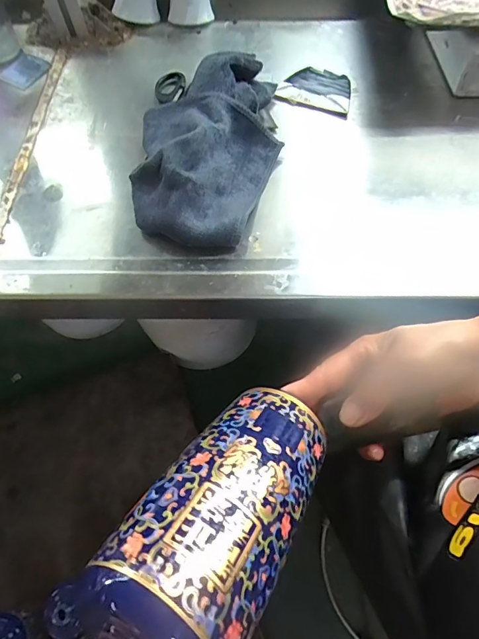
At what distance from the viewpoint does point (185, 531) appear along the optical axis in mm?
191

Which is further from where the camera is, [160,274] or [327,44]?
[327,44]

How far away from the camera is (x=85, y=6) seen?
51.1 cm

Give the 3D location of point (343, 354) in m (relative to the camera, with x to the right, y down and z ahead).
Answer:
(0.073, 0.024, 0.288)

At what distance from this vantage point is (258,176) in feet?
1.325

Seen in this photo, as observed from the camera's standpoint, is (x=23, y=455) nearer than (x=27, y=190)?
No

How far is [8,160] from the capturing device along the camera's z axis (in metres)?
0.430

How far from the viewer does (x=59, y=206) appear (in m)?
0.408

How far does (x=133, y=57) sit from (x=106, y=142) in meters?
0.153

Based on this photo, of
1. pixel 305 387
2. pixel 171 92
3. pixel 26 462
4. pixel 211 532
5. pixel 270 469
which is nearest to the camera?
pixel 211 532

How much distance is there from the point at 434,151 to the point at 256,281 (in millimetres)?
248

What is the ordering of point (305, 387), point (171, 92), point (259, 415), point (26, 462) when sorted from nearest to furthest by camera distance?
point (259, 415) → point (305, 387) → point (171, 92) → point (26, 462)

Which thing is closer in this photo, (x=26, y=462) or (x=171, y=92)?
(x=171, y=92)

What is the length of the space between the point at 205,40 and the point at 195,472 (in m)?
0.552

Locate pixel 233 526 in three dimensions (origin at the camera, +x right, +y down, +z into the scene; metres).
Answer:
(-0.003, 0.100, 0.199)

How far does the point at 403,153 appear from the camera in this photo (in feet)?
1.387

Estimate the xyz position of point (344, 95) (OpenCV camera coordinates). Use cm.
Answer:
(11.6, -24.9, 45.6)

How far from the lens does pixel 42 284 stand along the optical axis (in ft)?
1.150

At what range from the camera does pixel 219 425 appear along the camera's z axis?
10.18 inches

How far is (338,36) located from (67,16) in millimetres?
337

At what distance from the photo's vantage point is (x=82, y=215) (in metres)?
0.400

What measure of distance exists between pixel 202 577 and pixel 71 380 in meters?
0.811

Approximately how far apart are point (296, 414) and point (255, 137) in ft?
0.928
